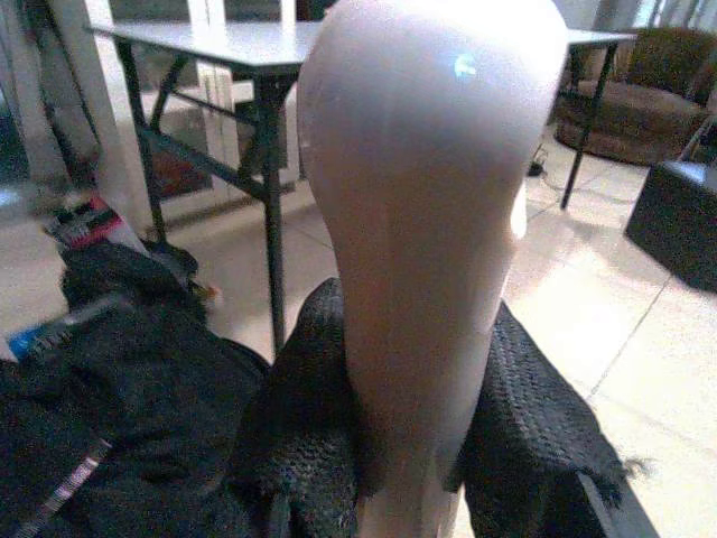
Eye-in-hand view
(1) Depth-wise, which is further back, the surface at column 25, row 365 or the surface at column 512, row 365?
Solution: The surface at column 25, row 365 is further.
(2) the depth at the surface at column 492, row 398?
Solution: It's roughly 2.4 in from the lens.
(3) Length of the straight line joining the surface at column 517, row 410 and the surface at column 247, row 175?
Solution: Looks like 33.3 in.
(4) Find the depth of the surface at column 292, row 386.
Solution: Around 2.4 in.
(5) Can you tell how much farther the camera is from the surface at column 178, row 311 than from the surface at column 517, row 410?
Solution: The surface at column 178, row 311 sits 34.5 in further back.
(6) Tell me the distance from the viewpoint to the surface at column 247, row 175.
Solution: Approximately 33.4 in.
